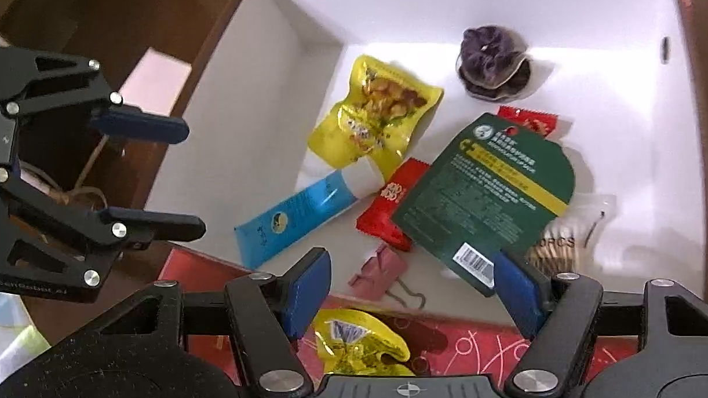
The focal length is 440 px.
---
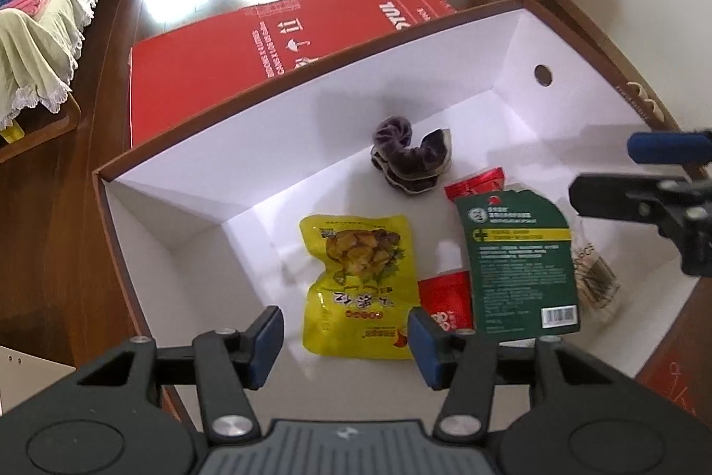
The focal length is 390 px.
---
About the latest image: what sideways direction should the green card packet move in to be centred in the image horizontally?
left

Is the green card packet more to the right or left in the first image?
right

